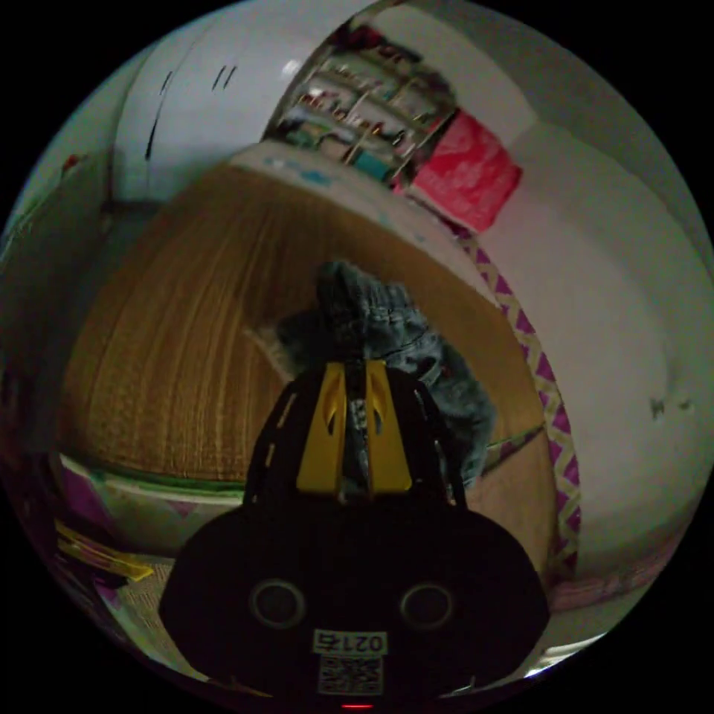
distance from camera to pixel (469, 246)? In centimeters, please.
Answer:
Roughly 224.4 centimeters.
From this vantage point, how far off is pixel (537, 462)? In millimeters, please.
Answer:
1012 millimeters or so.
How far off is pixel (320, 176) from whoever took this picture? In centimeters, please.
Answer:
108.8 centimeters, roughly.
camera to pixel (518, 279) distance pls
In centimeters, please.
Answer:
Looks like 177.3 centimeters.
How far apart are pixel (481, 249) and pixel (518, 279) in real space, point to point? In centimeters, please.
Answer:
It's about 63.2 centimeters.
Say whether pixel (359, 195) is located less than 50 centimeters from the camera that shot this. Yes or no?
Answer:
no
